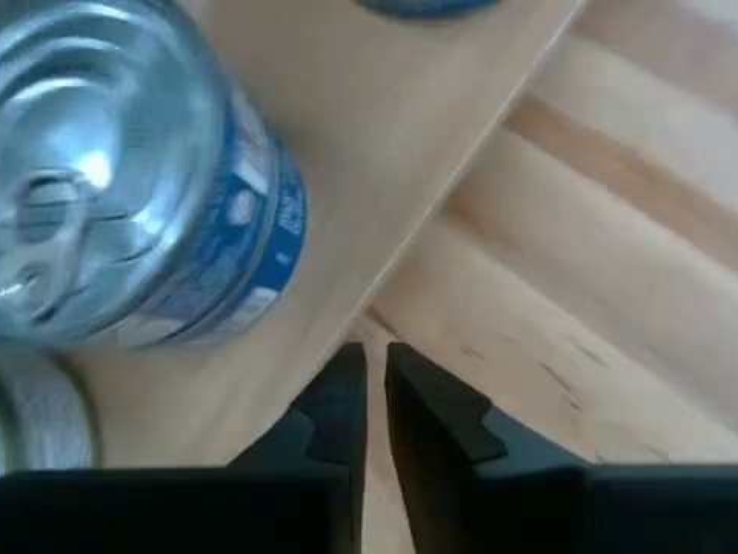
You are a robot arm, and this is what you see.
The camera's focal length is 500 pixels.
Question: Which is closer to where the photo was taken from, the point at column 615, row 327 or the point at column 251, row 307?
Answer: the point at column 251, row 307

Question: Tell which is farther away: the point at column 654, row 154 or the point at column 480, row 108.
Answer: the point at column 654, row 154

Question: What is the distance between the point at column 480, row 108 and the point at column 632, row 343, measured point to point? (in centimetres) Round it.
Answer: about 10 cm

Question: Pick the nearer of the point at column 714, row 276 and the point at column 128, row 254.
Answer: the point at column 128, row 254

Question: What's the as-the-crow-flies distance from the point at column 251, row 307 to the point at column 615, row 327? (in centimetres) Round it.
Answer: about 13 cm

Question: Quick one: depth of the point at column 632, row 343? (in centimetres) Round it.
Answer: about 18 cm

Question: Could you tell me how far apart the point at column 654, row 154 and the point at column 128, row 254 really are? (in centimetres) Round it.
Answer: about 18 cm

